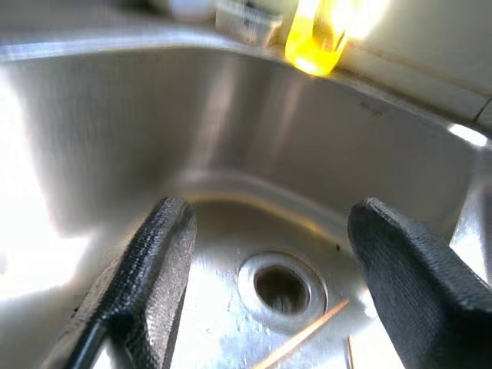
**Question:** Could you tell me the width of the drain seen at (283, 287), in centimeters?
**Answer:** Approx. 9.8cm.

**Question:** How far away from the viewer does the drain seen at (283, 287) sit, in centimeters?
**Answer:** Approx. 36.5cm.

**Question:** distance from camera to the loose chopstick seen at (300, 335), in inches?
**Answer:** Approx. 12.7in.

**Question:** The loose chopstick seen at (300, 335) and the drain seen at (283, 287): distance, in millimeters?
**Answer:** Approx. 57mm.

